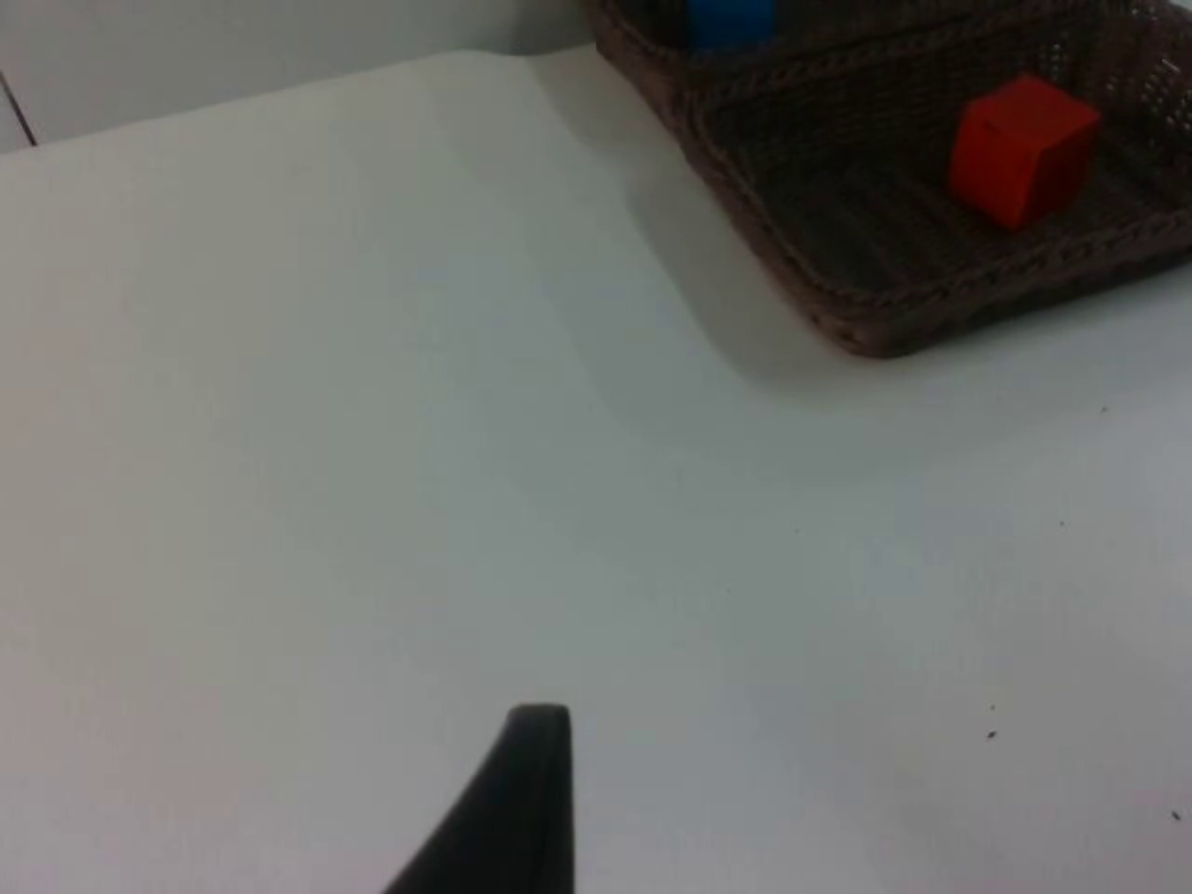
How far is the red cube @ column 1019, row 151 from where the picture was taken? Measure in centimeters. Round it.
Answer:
About 56 cm.
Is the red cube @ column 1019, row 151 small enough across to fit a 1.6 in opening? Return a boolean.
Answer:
false
